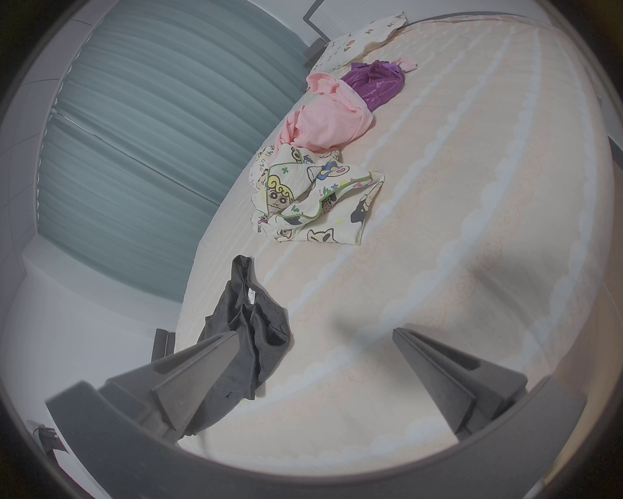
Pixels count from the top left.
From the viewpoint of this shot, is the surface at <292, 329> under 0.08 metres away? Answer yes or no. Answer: no
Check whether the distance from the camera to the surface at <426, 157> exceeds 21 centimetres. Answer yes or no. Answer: no
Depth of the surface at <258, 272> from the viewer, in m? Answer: 0.279 metres.
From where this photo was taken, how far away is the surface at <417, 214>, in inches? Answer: Looks like 4.9 inches.
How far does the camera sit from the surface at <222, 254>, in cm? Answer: Maybe 50.2 centimetres.
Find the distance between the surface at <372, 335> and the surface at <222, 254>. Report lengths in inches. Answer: Roughly 20.1 inches.
